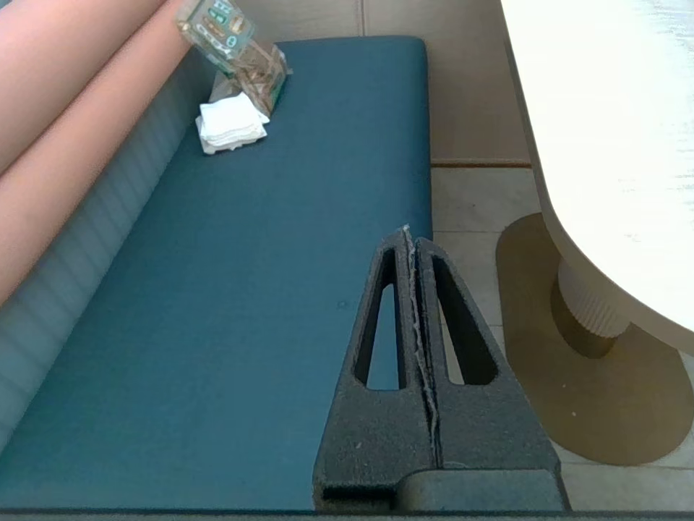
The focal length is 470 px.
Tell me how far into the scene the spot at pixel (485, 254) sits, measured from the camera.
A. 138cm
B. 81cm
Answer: A
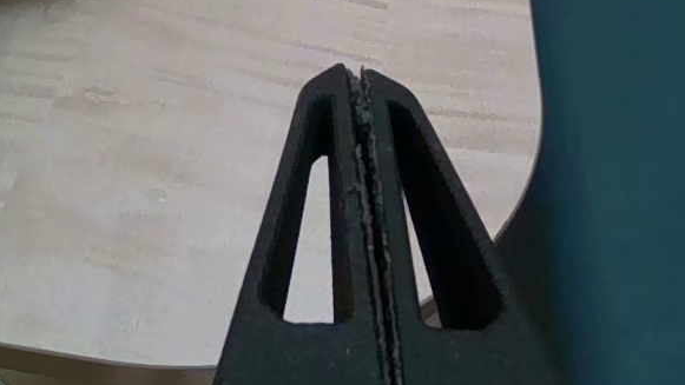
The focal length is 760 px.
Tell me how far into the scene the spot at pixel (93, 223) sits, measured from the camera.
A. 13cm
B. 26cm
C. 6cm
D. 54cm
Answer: B
